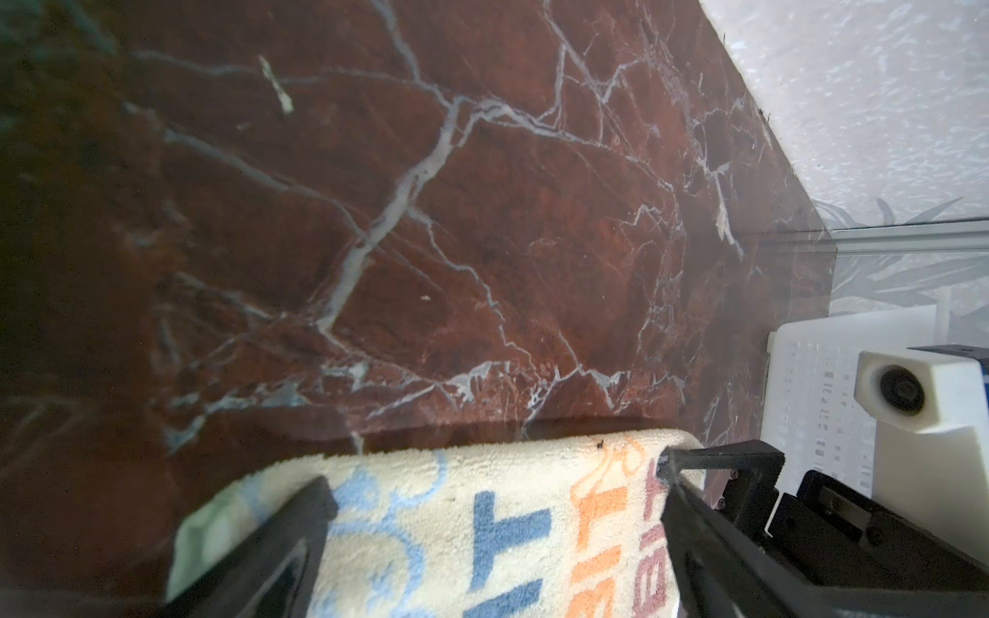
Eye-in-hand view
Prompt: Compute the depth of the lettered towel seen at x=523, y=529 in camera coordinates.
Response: 14.0 centimeters

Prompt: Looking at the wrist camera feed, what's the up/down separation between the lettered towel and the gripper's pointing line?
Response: down: 4.9 centimeters

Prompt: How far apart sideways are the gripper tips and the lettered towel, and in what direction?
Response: right: 1.3 centimeters

